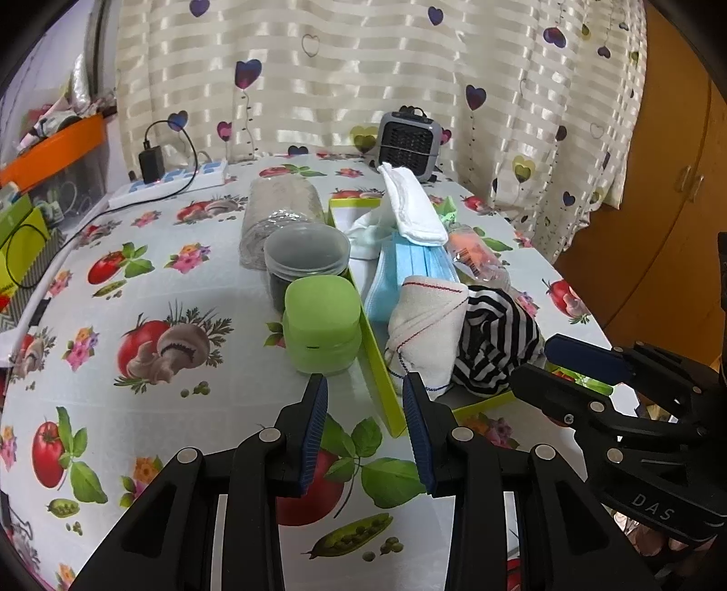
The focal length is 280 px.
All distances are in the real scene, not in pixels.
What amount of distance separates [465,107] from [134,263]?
73.0 centimetres

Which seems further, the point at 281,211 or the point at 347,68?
the point at 347,68

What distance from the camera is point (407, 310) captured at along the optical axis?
0.174m

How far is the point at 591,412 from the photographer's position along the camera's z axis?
7.6 centimetres

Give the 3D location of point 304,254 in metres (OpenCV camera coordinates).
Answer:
(-0.045, -0.042, 0.212)

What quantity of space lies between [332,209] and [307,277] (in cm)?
18.6

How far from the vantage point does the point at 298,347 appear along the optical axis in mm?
172

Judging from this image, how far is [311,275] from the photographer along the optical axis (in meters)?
0.195

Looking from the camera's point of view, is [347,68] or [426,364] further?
[347,68]

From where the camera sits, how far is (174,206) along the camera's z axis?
1.203ft

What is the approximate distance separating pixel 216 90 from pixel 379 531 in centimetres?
69.7

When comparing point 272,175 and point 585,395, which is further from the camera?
point 272,175

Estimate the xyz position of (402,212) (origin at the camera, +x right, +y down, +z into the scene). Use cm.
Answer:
(3.3, -8.0, 22.1)

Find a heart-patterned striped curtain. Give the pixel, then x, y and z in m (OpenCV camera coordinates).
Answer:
(363, 68), at (0.002, -0.507, 0.429)

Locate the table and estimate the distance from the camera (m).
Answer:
(136, 282), 0.244 m

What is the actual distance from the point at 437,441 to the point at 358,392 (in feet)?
0.423

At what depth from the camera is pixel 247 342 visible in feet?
0.714

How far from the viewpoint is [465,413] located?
18.6 centimetres

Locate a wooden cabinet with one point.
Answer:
(672, 191)

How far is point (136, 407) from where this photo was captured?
0.517 feet
